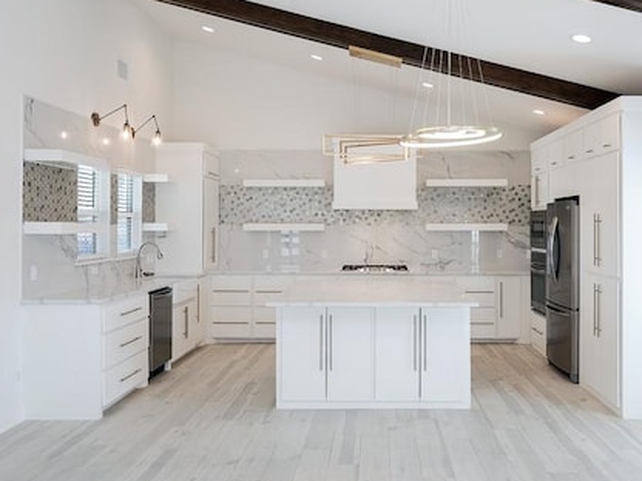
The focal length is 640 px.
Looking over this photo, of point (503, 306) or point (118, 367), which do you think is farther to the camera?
point (503, 306)

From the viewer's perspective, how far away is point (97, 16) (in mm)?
5982

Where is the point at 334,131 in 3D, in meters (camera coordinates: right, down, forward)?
(0.17, -1.36, 7.96)

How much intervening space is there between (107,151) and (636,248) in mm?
4733

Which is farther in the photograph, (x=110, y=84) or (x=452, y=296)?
(x=110, y=84)

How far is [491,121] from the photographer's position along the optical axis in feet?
25.3

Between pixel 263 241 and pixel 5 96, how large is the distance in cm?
397

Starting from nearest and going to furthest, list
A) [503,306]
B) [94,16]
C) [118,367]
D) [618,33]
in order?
[618,33] → [118,367] → [94,16] → [503,306]

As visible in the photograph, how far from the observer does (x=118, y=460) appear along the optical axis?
12.9ft

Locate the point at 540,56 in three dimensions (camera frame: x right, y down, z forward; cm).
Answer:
(176, -148, 497)

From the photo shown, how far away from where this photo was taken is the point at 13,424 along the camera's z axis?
15.3 feet

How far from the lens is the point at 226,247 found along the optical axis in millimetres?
8164

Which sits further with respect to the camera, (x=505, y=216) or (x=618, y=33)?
(x=505, y=216)

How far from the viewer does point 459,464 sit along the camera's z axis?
3.70 metres

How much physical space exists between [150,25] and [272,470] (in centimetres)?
536

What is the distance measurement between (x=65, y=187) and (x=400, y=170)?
12.1 ft

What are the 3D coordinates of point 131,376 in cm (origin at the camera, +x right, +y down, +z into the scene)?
(-150, 109, 531)

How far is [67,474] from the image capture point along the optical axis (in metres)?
3.74

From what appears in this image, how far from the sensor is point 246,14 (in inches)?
228

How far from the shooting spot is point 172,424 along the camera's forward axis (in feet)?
15.1

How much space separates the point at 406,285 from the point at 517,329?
2.65 meters

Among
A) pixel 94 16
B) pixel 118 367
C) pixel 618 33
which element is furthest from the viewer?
pixel 94 16

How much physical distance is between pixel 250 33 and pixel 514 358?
14.5 ft
